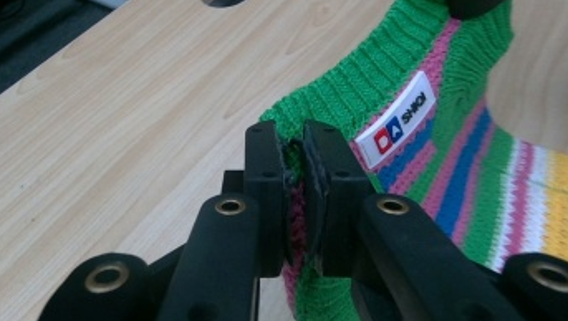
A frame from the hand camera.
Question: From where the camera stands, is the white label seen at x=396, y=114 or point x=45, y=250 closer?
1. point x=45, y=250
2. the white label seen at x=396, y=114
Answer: 2

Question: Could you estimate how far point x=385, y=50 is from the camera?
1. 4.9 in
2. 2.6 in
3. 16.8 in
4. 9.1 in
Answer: 1

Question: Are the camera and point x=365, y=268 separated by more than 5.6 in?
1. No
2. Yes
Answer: 1

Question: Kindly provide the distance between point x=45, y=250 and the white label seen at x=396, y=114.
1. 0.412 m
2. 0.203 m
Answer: 2

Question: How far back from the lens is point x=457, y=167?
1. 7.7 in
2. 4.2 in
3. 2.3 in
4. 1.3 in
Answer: 1

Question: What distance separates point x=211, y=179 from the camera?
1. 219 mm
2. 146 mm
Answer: 1

